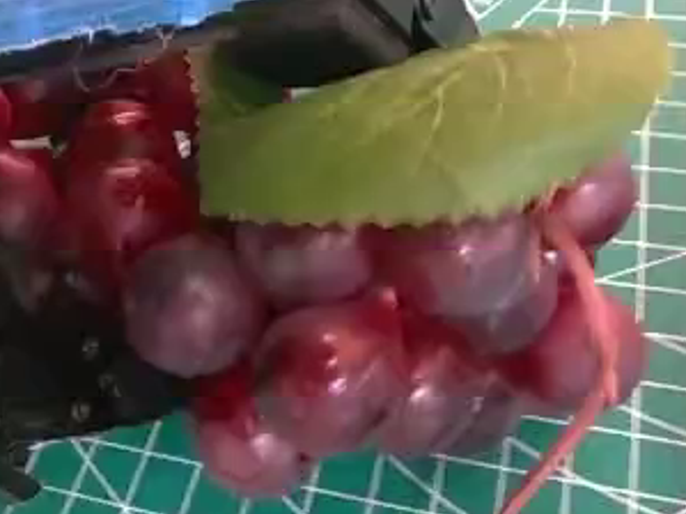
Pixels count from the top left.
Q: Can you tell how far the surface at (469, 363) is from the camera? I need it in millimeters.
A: Close to 116 mm.
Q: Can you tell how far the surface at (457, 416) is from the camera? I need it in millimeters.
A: Close to 118 mm.
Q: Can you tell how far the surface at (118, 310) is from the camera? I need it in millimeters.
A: Close to 112 mm.
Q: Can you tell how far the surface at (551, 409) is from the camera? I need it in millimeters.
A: Close to 125 mm.
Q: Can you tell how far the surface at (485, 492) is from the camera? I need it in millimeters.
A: Close to 142 mm.
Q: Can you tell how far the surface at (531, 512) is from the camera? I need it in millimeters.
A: Close to 139 mm.
